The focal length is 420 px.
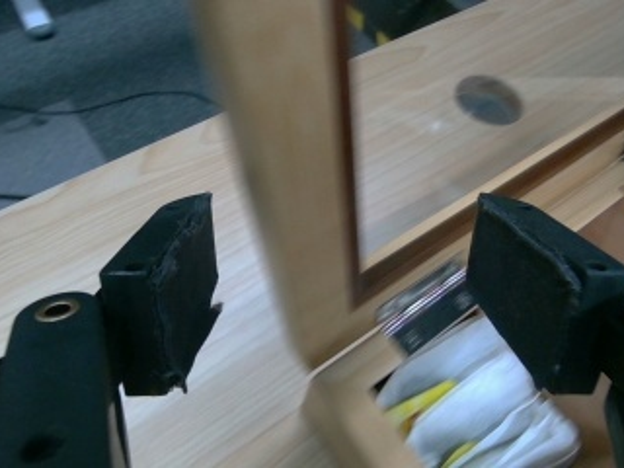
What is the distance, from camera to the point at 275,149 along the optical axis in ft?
0.27

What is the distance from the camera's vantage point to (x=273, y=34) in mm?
71

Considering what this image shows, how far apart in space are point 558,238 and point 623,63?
0.36m

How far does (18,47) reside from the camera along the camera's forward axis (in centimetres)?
121.9

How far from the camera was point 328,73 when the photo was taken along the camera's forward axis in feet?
0.26

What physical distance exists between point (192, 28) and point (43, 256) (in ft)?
4.27

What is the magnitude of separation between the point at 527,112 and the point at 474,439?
0.24 metres

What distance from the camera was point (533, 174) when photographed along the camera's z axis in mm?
153

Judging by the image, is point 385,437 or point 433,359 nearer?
point 385,437

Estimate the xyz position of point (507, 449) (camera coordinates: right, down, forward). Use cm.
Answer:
(6.8, 7.5, 14.5)

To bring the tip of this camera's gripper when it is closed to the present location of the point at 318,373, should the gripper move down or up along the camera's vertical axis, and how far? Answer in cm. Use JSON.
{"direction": "down", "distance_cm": 4.0}

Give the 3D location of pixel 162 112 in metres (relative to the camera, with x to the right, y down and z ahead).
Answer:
(-0.403, -0.329, 1.142)

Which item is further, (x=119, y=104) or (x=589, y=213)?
(x=119, y=104)

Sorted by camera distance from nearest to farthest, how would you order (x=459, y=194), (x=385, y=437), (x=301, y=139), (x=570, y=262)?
1. (x=570, y=262)
2. (x=301, y=139)
3. (x=385, y=437)
4. (x=459, y=194)

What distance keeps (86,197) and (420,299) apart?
7.65 inches

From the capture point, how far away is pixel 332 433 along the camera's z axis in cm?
14.5

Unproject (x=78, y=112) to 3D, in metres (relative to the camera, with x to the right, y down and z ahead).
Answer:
(-0.618, -0.324, 1.119)

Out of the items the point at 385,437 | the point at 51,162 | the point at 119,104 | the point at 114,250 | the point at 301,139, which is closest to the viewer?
the point at 301,139

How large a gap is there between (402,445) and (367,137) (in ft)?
0.65

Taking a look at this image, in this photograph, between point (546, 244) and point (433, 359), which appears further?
point (433, 359)

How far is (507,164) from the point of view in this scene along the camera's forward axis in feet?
0.90

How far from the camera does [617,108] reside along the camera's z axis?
0.17 m

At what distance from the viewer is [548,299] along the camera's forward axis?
0.221 feet

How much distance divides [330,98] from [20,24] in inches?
62.68

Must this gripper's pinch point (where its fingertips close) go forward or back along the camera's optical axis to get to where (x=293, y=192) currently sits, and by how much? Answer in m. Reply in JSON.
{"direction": "back", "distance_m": 0.022}

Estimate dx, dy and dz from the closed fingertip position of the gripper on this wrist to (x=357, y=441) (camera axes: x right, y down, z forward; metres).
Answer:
(0.003, 0.057, 0.008)

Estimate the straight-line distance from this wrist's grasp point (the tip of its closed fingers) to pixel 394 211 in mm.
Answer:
143
